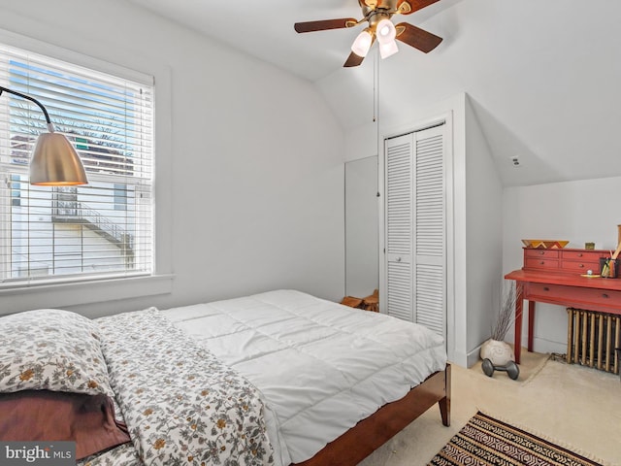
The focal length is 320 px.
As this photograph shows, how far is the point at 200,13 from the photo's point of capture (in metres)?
2.31

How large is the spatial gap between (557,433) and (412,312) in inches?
54.1

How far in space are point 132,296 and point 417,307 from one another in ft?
7.91

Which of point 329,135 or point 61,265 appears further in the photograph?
point 329,135

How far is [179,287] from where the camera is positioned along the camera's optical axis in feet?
7.98

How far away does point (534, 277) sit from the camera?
8.49ft

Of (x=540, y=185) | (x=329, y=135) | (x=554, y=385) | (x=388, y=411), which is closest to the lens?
(x=388, y=411)

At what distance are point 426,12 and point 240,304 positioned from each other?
98.4 inches

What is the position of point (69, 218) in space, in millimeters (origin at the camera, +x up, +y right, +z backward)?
(89, -1520, -2014)

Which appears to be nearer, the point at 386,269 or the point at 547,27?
the point at 547,27

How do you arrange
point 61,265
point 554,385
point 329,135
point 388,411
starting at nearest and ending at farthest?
1. point 388,411
2. point 61,265
3. point 554,385
4. point 329,135

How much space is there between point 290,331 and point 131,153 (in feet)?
5.52

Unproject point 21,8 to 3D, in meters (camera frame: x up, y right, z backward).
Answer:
(1.30, -1.67, -1.84)

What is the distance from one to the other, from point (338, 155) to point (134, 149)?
2.11m

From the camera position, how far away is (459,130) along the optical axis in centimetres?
267

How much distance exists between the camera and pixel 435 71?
2654 mm

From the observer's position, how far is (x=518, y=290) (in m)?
2.82

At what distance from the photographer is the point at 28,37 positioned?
185cm

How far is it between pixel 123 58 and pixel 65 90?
432 mm

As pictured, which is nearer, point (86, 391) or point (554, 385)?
point (86, 391)

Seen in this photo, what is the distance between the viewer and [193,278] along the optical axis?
2.51 m

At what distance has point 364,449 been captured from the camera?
53.9 inches

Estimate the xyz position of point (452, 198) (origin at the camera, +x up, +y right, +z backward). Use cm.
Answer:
(29, 121, -273)
